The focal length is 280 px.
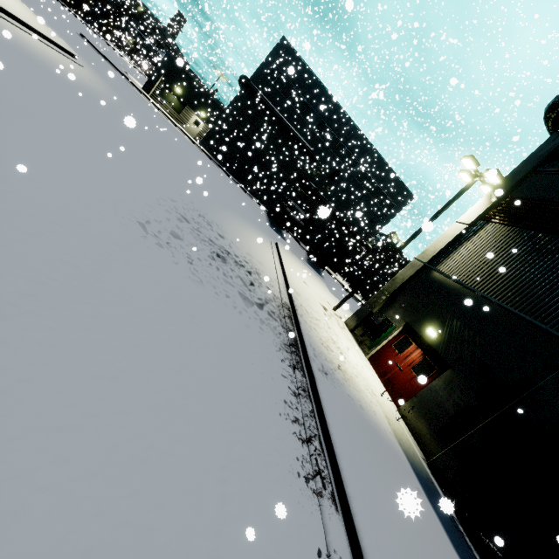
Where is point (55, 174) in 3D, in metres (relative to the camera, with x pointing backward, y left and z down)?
(-5.24, 4.20, -1.97)

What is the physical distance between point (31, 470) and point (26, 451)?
0.15m

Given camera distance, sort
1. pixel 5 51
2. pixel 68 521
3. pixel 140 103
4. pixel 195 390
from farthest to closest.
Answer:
1. pixel 140 103
2. pixel 5 51
3. pixel 195 390
4. pixel 68 521

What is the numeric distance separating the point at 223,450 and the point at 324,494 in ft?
5.87

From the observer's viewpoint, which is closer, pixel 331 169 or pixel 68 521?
pixel 68 521

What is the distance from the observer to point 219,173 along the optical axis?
28.7 metres

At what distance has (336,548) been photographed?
3.45 m

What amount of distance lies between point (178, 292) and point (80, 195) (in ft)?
8.65

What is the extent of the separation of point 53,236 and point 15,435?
285 centimetres

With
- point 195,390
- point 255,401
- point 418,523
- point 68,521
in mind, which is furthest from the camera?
point 418,523

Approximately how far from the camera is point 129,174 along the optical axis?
831cm

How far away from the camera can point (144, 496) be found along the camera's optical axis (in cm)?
242

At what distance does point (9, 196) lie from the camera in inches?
154

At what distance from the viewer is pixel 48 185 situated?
481 centimetres

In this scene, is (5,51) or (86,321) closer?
(86,321)

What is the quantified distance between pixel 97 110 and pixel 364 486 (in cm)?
1479

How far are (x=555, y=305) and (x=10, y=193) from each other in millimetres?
12689

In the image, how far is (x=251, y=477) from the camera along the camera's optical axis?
339 cm

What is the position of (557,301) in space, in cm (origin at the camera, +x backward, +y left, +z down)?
(-812, -808, 65)

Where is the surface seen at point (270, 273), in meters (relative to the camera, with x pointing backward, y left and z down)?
(-12.12, 0.40, -0.25)

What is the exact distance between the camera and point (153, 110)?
26609 millimetres

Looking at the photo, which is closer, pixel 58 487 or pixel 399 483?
pixel 58 487

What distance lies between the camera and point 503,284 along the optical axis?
9781 millimetres
